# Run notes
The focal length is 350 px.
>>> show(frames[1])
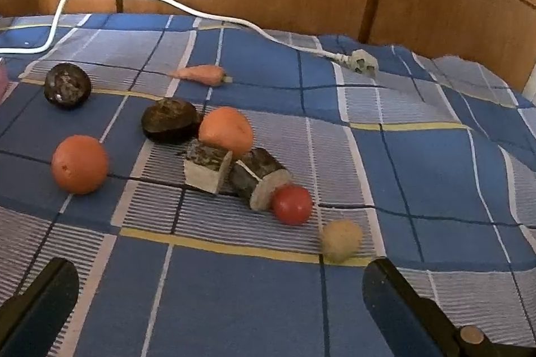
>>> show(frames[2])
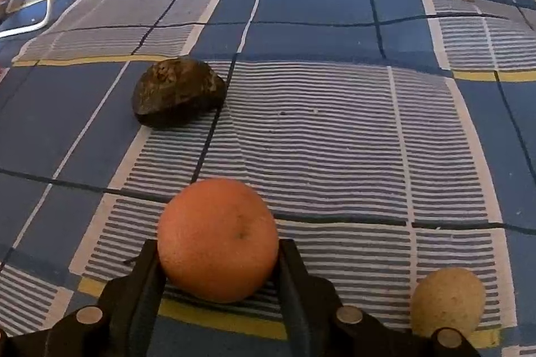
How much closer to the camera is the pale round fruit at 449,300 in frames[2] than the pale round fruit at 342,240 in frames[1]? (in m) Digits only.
0.112
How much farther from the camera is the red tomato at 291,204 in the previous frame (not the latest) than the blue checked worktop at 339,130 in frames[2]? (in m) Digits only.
0.051
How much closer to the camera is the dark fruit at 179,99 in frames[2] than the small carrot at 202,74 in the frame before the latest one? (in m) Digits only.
0.174
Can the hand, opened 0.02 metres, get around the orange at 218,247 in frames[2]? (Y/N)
N.
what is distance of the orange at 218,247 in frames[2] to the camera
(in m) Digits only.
0.097
